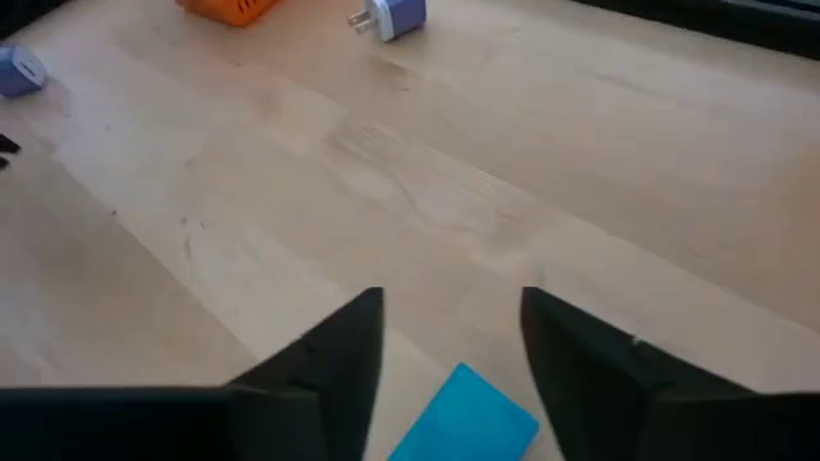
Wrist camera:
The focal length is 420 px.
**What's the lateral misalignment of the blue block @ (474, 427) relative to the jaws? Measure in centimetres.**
1 centimetre to the right

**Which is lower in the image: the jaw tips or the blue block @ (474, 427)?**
the blue block @ (474, 427)

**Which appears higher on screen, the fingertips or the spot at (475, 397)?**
the fingertips

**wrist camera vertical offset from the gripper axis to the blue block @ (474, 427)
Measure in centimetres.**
6 centimetres down

